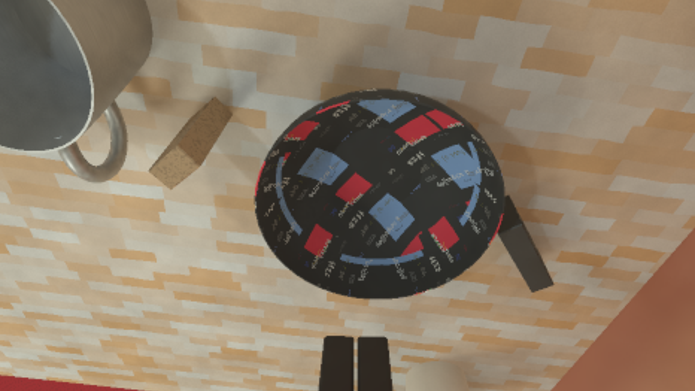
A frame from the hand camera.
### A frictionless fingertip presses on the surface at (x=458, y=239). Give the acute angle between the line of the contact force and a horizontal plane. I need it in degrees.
about 26 degrees

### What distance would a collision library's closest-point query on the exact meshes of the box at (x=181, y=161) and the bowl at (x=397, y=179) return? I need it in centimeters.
about 3.1 centimetres

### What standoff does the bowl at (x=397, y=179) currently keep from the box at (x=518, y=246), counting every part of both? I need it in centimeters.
about 1.8 centimetres

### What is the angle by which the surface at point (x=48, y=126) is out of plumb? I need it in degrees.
about 5 degrees

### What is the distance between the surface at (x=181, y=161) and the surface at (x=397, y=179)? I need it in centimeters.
about 15.1 centimetres

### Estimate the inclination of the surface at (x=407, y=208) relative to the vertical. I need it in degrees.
about 60 degrees

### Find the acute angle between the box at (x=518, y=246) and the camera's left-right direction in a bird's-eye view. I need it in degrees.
about 55 degrees

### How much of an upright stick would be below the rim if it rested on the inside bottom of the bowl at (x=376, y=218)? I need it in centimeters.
about 5.7 centimetres

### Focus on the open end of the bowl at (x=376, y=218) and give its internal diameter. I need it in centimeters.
about 15.1 centimetres

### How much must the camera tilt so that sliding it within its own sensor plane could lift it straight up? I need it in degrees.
about 55 degrees

